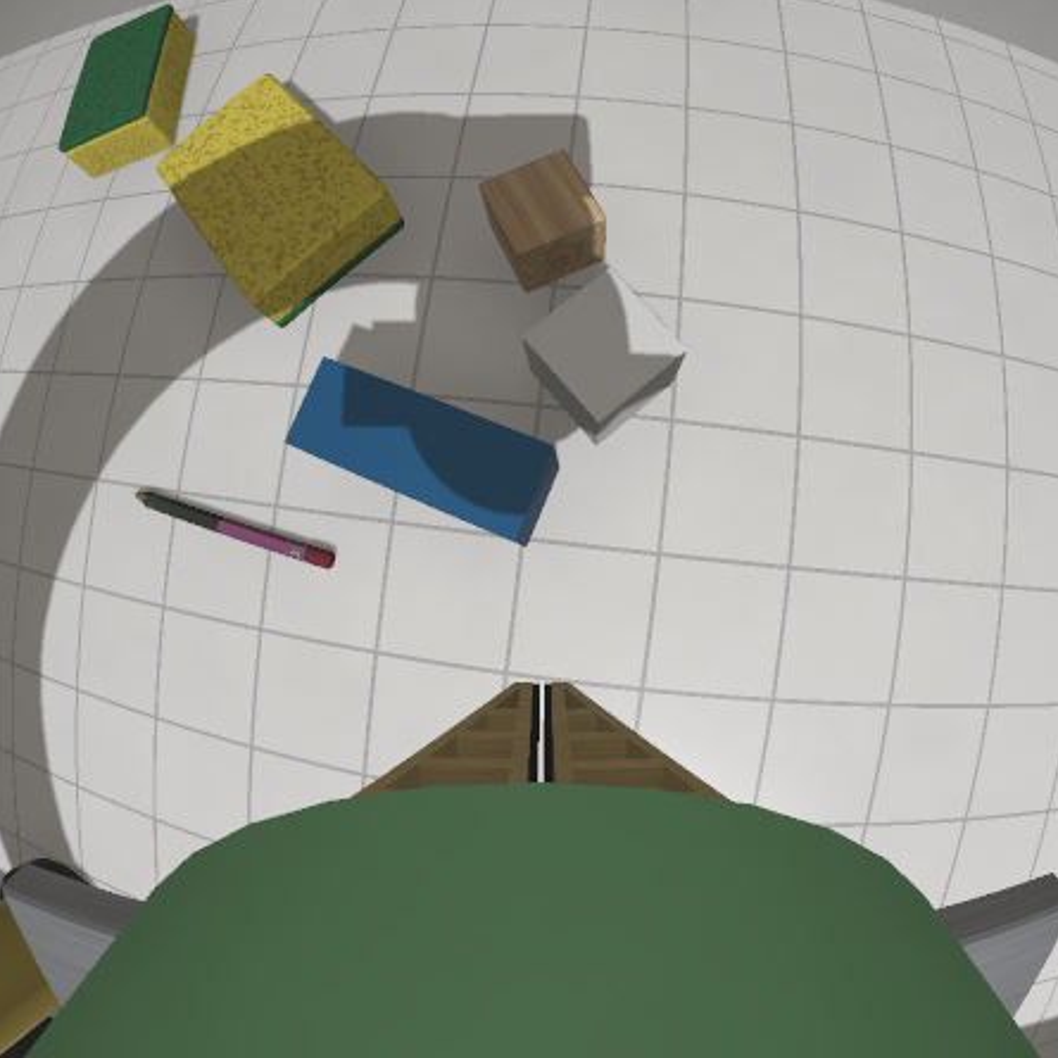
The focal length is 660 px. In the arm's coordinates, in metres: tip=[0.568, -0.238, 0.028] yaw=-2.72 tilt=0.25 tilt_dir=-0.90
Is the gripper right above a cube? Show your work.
Cube: at (602, 355)
Going straight down, the gripper lands at: (562, 639)
Gap right in the picture ~ 0.015 m
Gap up in the picture ~ 0.099 m
Picture right, in the arm's axes = (cos(yaw), sin(yaw)) = (cos(-2.72), sin(-2.72)) = (-0.912, -0.409)
Picture up, in the arm's axes = (-sin(yaw), cos(yaw)) = (0.409, -0.912)
Move = gap right * picture right + gap up * picture up = 0.015 * (-0.912, -0.409) + 0.099 * (0.409, -0.912) = (0.027, -0.096) m
New position = tip + move = (0.568, -0.238) + (0.027, -0.096) = (0.595, -0.334) m
Length of the move = sqrt(0.027**2 + (-0.096)**2) = 0.100 m
Lined up (within 0.02 m)? 0.100 >= 0.02, so no
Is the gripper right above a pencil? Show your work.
Pencil: at (238, 531)
Going straight down, the gripper lands at: (562, 639)
Gap right in the picture ~ -0.136 m
Gap up in the picture ~ 0.040 m
Picture right, in the arm's axes = (cos(yaw), sin(yaw)) = (cos(-2.72), sin(-2.72)) = (-0.912, -0.409)
Picture up, in the arm's axes = (-sin(yaw), cos(yaw)) = (0.409, -0.912)
Move = gap right * picture right + gap up * picture up = -0.136 * (-0.912, -0.409) + 0.040 * (0.409, -0.912) = (0.140, 0.019) m
New position = tip + move = (0.568, -0.238) + (0.140, 0.019) = (0.708, -0.219) m
Length of the move = sqrt(0.140**2 + 0.019**2) = 0.141 m
Lined up (within 0.02 m)? 0.141 >= 0.02, so no
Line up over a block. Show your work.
Block: at (426, 450)
Going straight down, the gripper lands at: (562, 639)
Gap right in the picture ~ -0.044 m
Gap up in the picture ~ 0.066 m
Picture right, in the arm's axes = (cos(yaw), sin(yaw)) = (cos(-2.72), sin(-2.72)) = (-0.912, -0.409)
Picture up, in the arm's axes = (-sin(yaw), cos(yaw)) = (0.409, -0.912)
Move = gap right * picture right + gap up * picture up = -0.044 * (-0.912, -0.409) + 0.066 * (0.409, -0.912) = (0.067, -0.042) m
New position = tip + move = (0.568, -0.238) + (0.067, -0.042) = (0.635, -0.280) m
Length of the move = sqrt(0.067**2 + (-0.042)**2) = 0.079 m
Lined up before moving (within 0.02 m)? 0.079 >= 0.02, so no
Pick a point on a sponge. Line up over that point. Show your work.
Sponge: at (279, 198)
Going straight down, the gripper lands at: (562, 639)
Gap right in the picture ~ -0.120 m
Gap up in the picture ~ 0.180 m
Picture right, in the arm's axes = (cos(yaw), sin(yaw)) = (cos(-2.72), sin(-2.72)) = (-0.912, -0.409)
Picture up, in the arm's axes = (-sin(yaw), cos(yaw)) = (0.409, -0.912)
Move = gap right * picture right + gap up * picture up = -0.120 * (-0.912, -0.409) + 0.180 * (0.409, -0.912) = (0.183, -0.115) m
New position = tip + move = (0.568, -0.238) + (0.183, -0.115) = (0.751, -0.353) m
Length of the move = sqrt(0.183**2 + (-0.115)**2) = 0.216 m
Lined up before moving (within 0.02 m)? 0.216 >= 0.02, so no
